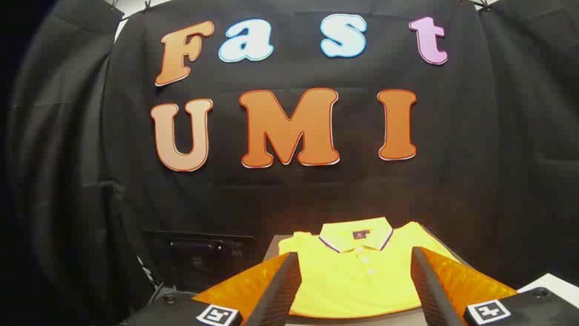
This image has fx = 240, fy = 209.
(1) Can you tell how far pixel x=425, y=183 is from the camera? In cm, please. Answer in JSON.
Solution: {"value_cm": 89.0}
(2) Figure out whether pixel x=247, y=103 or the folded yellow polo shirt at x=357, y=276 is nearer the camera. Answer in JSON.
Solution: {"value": "folded yellow polo shirt at x=357, y=276"}
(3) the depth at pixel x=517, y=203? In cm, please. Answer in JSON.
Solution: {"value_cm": 73.4}
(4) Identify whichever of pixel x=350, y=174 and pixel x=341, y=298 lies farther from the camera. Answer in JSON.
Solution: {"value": "pixel x=350, y=174"}
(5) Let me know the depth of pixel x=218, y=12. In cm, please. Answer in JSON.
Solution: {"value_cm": 89.4}
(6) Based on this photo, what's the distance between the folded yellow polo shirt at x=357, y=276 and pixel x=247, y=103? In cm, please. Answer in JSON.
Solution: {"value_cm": 78.3}
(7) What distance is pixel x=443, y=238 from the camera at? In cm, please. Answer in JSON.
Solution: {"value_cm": 89.7}
